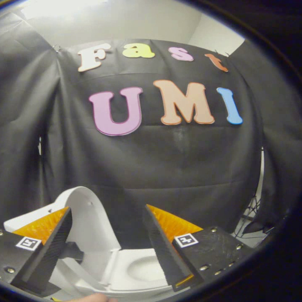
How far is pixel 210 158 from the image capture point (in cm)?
76.9

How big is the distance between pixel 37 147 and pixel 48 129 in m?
0.137

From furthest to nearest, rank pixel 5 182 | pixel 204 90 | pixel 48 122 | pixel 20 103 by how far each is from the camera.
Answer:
pixel 204 90, pixel 48 122, pixel 20 103, pixel 5 182

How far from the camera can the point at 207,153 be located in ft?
2.528

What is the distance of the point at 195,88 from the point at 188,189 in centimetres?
71.1

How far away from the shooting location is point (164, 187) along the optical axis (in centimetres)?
73.0

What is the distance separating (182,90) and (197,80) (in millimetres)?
199

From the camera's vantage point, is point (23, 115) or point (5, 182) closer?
point (5, 182)

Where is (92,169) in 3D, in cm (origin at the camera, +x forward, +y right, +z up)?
(69.8, -31.7, -11.6)

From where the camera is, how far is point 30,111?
1.574 ft

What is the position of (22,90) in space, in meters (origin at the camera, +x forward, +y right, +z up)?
(0.430, -0.650, 0.416)

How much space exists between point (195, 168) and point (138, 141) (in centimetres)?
36.5

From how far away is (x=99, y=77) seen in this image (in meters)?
0.749

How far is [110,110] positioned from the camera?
2.399ft

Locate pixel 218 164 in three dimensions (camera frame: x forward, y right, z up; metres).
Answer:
(0.769, 0.422, -0.088)

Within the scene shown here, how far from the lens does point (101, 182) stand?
701 mm

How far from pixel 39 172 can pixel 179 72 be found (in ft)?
3.748

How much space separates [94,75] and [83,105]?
0.277 metres

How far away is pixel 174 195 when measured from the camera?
72.9cm

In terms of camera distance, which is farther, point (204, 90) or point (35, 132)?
point (204, 90)

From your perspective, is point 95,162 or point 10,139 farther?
point 95,162

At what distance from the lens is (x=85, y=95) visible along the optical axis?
0.728 metres

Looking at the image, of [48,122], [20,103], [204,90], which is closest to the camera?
[20,103]
